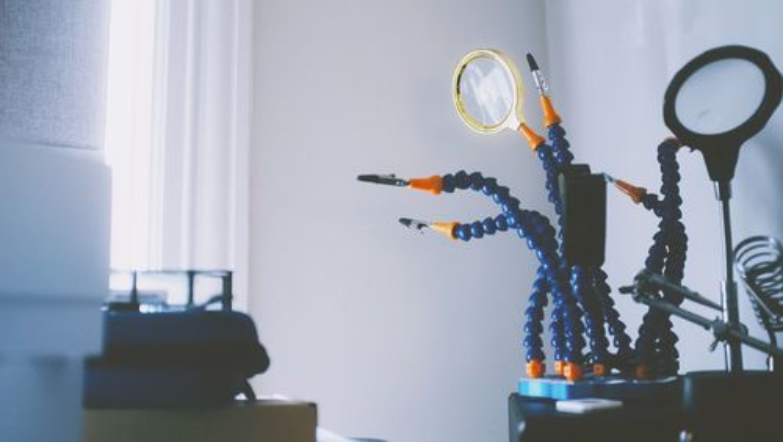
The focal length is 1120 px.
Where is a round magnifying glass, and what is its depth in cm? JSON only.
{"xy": [487, 91], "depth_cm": 98.0}
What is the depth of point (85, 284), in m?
0.471
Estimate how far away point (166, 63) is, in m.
1.115
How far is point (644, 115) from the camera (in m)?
1.048
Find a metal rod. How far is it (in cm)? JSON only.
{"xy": [728, 281], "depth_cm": 76.2}
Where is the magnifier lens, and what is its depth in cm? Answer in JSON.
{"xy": [721, 96], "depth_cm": 79.2}
